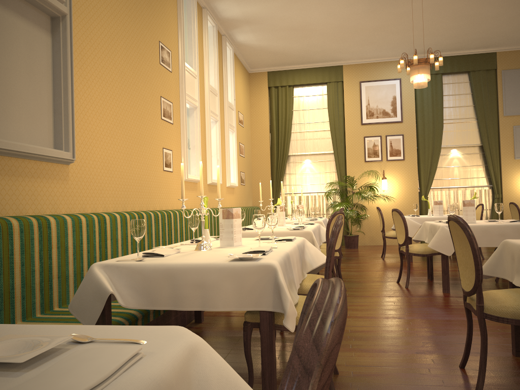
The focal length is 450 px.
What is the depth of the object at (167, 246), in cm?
311.3
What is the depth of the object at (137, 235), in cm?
260.0
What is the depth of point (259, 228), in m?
2.875
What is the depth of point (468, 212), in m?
5.319
